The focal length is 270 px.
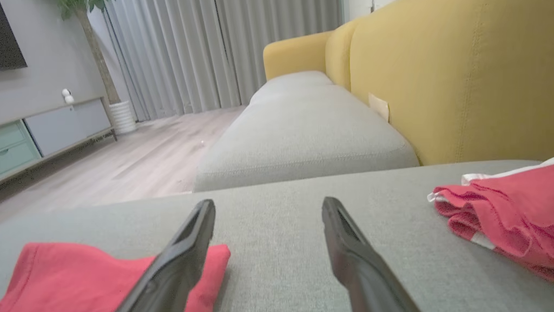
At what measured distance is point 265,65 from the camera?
2.88 metres

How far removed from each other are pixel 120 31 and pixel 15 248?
13.246 feet

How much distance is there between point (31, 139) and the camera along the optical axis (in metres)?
1.93

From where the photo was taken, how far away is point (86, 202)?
1.44 meters

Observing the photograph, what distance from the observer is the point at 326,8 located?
11.173ft

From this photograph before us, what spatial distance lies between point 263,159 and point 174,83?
3586mm

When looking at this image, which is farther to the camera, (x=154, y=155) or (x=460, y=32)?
(x=154, y=155)

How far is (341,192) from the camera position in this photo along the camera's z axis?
0.37 meters

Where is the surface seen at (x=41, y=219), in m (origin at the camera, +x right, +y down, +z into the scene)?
(-0.443, 0.118, 0.463)

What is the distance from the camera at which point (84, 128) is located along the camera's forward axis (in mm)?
2473

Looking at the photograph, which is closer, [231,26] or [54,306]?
[54,306]

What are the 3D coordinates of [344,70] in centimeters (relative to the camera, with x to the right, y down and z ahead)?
(39.3, -49.4, 162.9)

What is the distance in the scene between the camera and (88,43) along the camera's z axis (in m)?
3.02

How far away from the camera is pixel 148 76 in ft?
12.36

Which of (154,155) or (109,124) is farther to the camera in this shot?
(109,124)

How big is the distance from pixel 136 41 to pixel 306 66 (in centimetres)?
240.8

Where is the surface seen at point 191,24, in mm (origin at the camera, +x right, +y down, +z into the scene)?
(-1093, -1668, 3516)

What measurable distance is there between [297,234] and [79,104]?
293.5 cm

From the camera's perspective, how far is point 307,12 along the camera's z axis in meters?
3.43

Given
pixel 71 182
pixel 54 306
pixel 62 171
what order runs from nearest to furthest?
pixel 54 306
pixel 71 182
pixel 62 171

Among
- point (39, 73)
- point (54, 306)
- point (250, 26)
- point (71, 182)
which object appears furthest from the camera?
point (250, 26)

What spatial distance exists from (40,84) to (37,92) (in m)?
0.09

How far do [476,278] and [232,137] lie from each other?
697 millimetres
